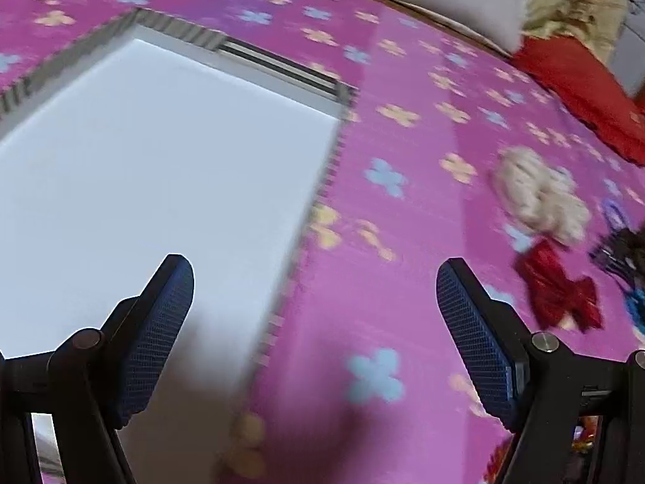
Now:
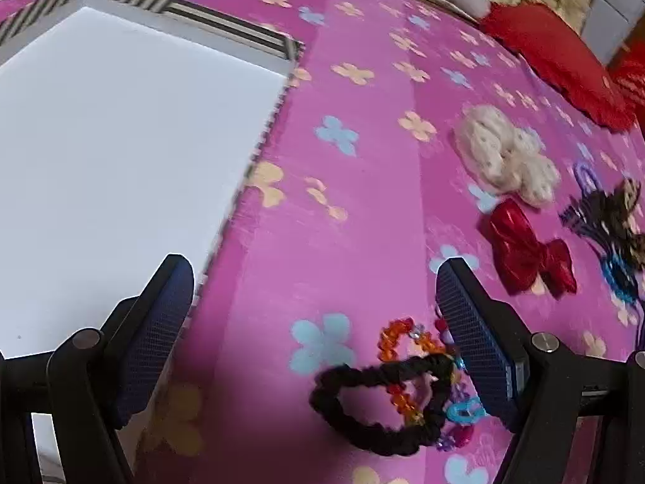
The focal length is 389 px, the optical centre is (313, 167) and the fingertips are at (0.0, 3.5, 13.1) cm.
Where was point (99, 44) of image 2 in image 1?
[153, 79]
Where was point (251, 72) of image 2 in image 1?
[304, 113]
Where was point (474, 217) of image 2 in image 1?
[510, 256]
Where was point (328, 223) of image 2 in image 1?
[379, 264]
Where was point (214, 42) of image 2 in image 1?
[266, 82]
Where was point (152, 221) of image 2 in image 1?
[213, 259]
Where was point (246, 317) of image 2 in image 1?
[306, 352]
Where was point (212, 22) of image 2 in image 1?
[265, 62]
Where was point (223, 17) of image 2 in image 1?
[276, 58]
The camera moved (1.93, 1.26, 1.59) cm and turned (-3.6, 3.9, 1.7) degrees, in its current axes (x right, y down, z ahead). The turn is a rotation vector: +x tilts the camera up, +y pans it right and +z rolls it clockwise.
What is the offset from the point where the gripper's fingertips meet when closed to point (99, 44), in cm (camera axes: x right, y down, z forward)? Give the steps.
Same point in image 1: (153, 79)
Lens distortion: too large to triangulate
Estimated depth ≈ 27.7 cm
Right of the camera ≈ -17.9 cm
Down from the camera ≈ -10.2 cm
Offset = (right, down, depth) − fingertips = (-17.9, -10.2, 27.7) − (0.0, 3.5, 13.1) = (-17.9, -13.7, 14.6) cm
Would the fingertips close on that exact spot? no
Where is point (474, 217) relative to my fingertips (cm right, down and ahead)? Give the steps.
Same point in image 1: (510, 256)
Lens distortion: too large to triangulate
Estimated depth ≈ 29.7 cm
Right of the camera ≈ 13.1 cm
Down from the camera ≈ 4.1 cm
Offset = (right, down, depth) − fingertips = (13.1, 4.1, 29.7) − (0.0, 3.5, 13.1) = (13.1, 0.6, 16.6) cm
Would the fingertips close on that exact spot? no
